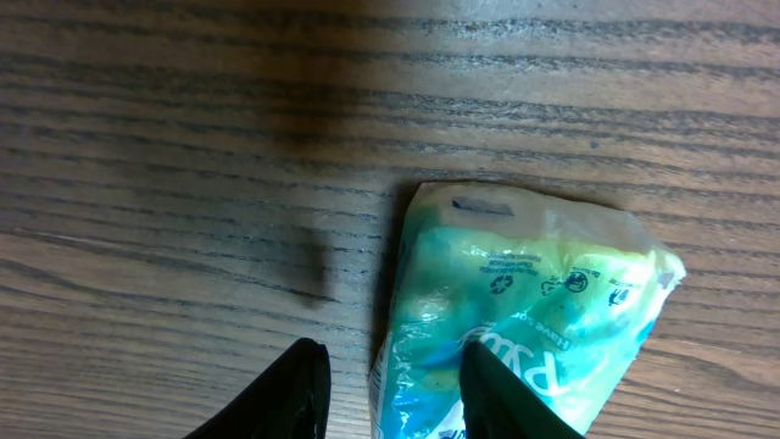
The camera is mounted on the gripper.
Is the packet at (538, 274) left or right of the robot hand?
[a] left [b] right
b
